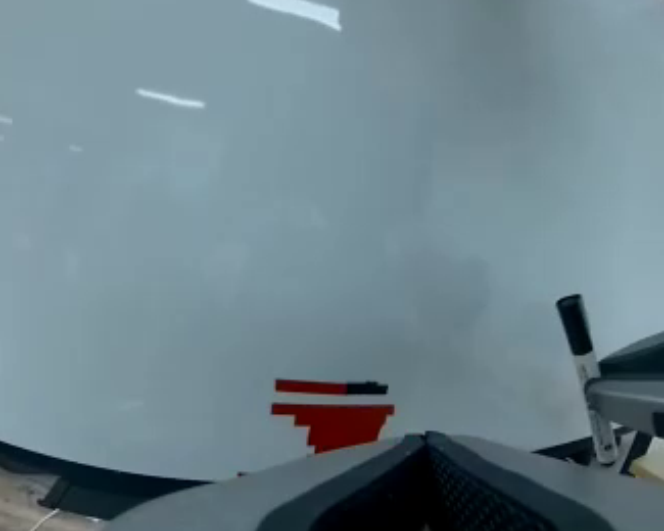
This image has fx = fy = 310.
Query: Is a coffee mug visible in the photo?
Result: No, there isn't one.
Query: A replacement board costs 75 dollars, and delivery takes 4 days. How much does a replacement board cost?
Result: A replacement board costs 75 dollars.
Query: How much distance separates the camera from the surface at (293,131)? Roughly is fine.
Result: Depth: 22 cm.
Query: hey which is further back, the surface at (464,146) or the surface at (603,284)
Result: My answer is the surface at (603,284).
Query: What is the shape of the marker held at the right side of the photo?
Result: It is a long, thin cylinder.
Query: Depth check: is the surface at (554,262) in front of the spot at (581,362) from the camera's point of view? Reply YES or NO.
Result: NO
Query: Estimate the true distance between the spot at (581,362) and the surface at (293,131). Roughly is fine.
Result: Just about 26 cm.
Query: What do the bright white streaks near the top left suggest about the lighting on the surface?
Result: They look like overhead lights reflecting off the glossy surface.
